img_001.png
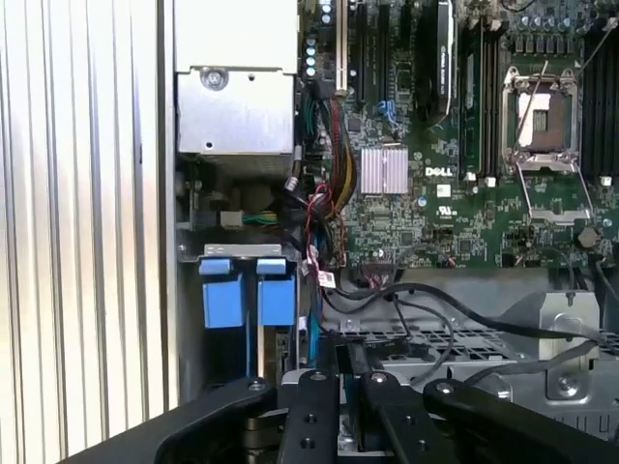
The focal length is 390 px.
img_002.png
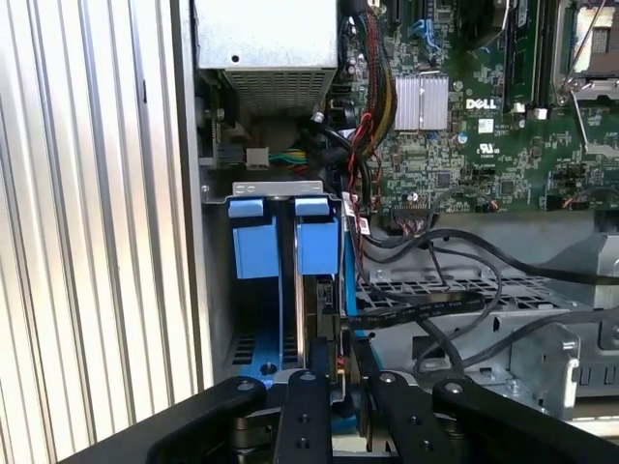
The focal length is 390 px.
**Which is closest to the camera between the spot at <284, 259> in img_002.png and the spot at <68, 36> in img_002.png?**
The spot at <284, 259> in img_002.png

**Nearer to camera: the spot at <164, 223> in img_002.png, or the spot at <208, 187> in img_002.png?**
The spot at <208, 187> in img_002.png

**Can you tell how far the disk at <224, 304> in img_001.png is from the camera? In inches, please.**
Approx. 8.7 inches

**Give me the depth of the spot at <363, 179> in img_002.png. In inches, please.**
Approx. 10.2 inches

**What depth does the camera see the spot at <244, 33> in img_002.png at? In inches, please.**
Approx. 6.6 inches

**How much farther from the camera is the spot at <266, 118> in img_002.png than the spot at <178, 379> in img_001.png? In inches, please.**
3.5 inches

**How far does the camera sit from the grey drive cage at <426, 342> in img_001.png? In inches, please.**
Approx. 13.2 inches

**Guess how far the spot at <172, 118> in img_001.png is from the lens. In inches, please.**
Approx. 7.9 inches

